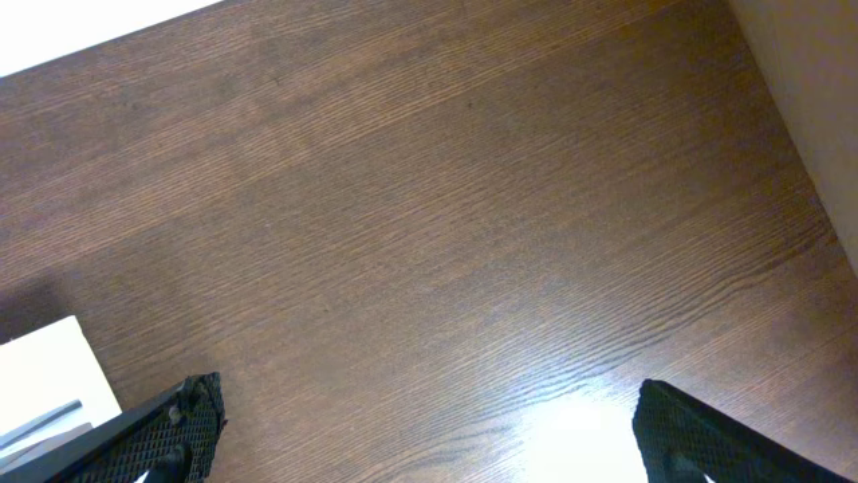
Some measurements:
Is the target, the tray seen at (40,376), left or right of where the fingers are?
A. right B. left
B
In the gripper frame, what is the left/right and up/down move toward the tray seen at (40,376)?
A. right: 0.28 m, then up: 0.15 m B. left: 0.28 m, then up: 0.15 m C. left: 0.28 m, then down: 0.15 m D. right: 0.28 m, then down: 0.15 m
C
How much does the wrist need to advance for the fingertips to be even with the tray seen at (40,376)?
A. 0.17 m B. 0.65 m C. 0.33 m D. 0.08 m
A
